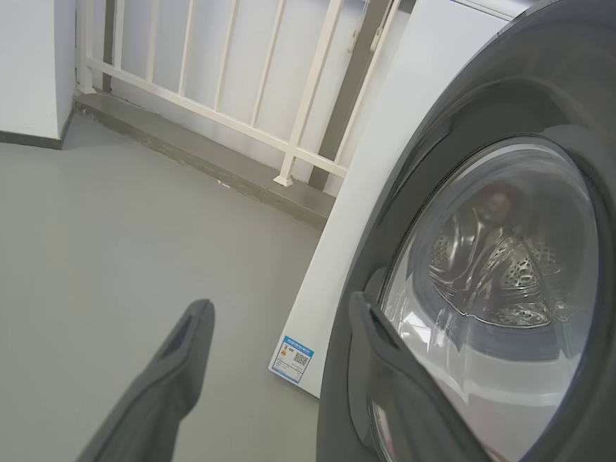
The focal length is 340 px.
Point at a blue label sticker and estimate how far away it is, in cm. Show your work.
Pixel: (297, 359)
Edge pixels: (275, 352), (307, 368)
Size in the image = √((307 - 275)² + (368 - 352)²) = 36 px
Real size ≈ 6.6 cm
Distance = focal length × real size / size in the image = 340 × 6.6 / 36 = 62.3 cm
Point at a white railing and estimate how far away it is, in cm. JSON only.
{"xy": [295, 151], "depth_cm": 123.3}
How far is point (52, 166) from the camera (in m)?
1.063
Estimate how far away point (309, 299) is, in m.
0.572
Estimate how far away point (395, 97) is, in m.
0.409
